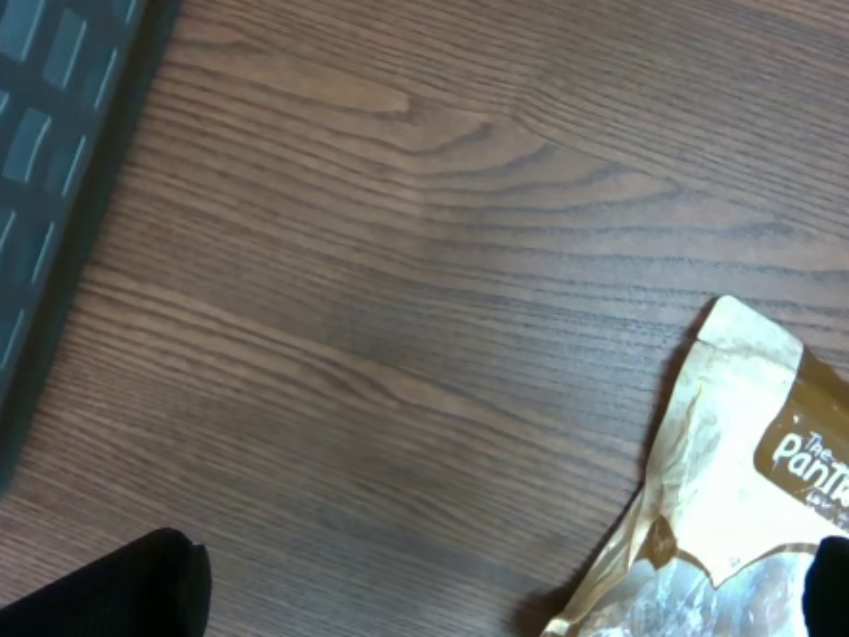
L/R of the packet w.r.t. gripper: Right.
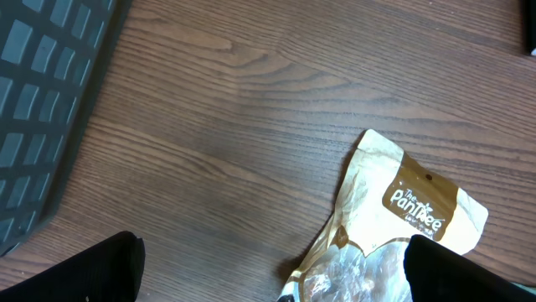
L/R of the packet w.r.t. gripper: Right.
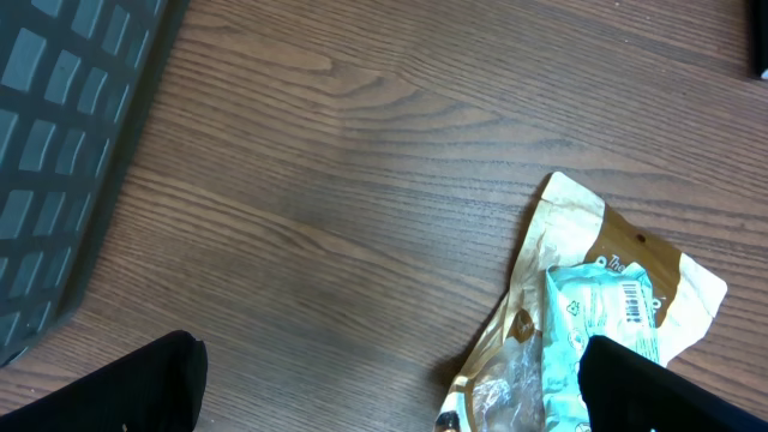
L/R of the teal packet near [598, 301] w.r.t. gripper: Right.
